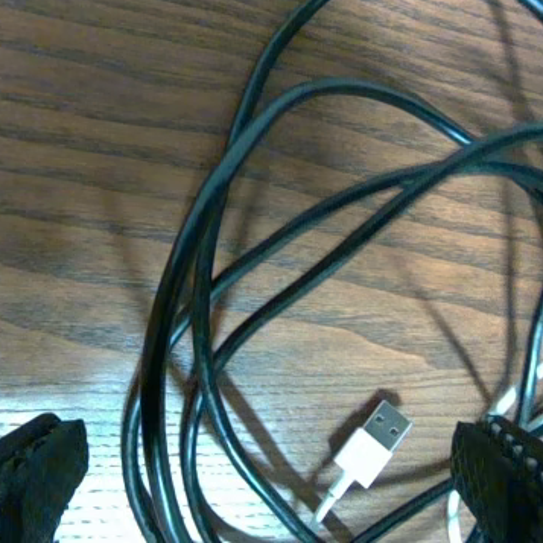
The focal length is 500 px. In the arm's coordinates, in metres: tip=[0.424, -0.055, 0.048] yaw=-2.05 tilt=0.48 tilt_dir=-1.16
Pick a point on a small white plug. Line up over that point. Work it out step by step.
Small white plug: at (365, 452)
Going straight down, the gripper lands at: (215, 370)
Offset right in the picture ≈ 0.049 m
Offset up in the picture ≈ -0.030 m
Picture right, in the arm's axes = (cos(yaw), sin(yaw)) = (cos(-2.05), sin(-2.05)) = (-0.461, -0.887)
Picture up, in the arm's axes = (-sin(yaw), cos(yaw)) = (0.887, -0.461)
Move = offset right × picture right + offset up × picture up = 0.049 × (-0.461, -0.887) + (-0.030) × (0.887, -0.461) = (-0.049, -0.030) m
Goal = tip + move = (0.424, -0.055) + (-0.049, -0.030) = (0.375, -0.085) m
Length of the move = √((-0.049)² + (-0.030)²) = 0.057 m
Lined up already (within 0.02 m)? 0.057 ≥ 0.02, so no
